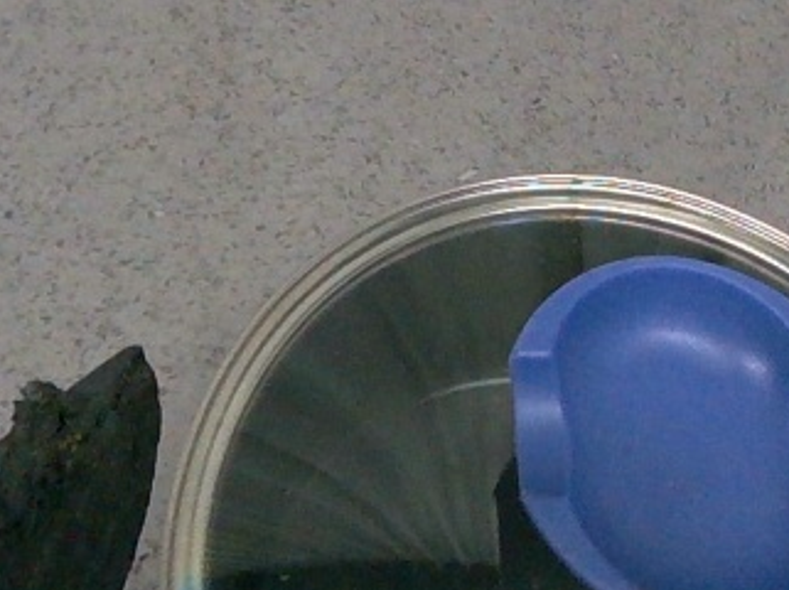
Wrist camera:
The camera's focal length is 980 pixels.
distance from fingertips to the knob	5.5 cm.
